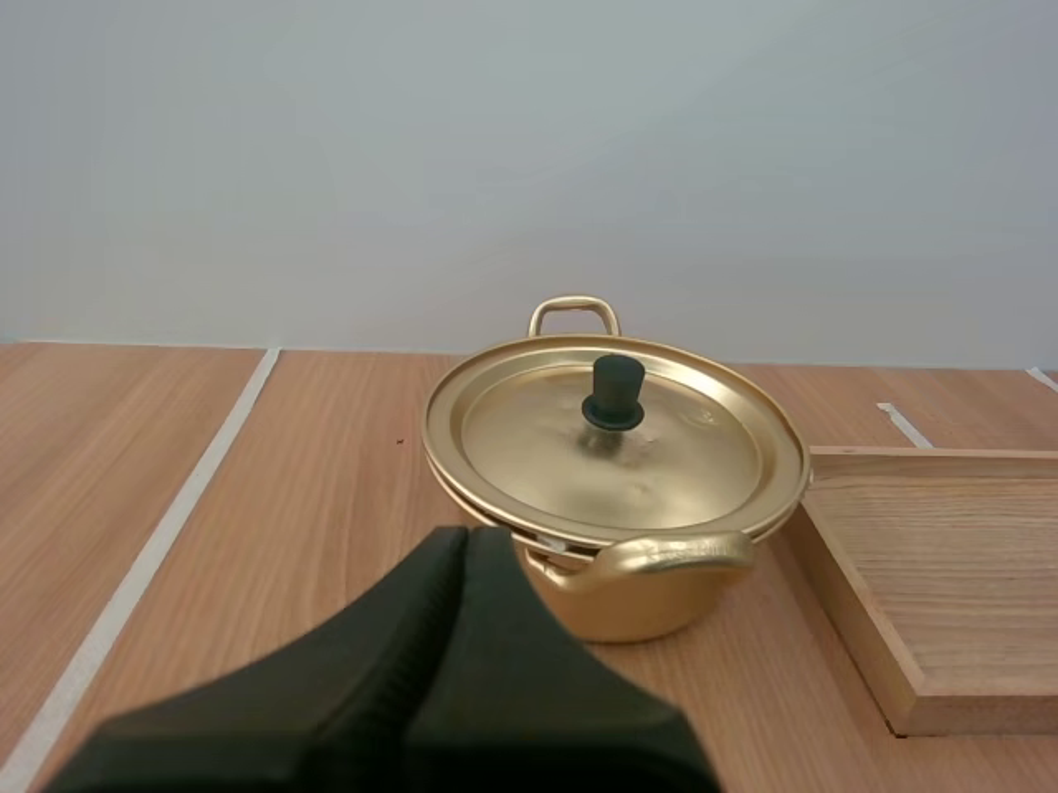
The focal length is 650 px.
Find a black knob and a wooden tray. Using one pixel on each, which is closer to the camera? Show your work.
Black knob: pixel (612, 408), depth ≈ 27.7 cm
Wooden tray: pixel (928, 546), depth ≈ 32.5 cm
Compare the depths: 27.7 < 32.5
Answer: black knob
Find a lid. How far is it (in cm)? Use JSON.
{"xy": [592, 441], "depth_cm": 27.0}
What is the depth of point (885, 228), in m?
0.458
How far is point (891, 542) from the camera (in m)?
0.326
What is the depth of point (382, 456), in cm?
37.6
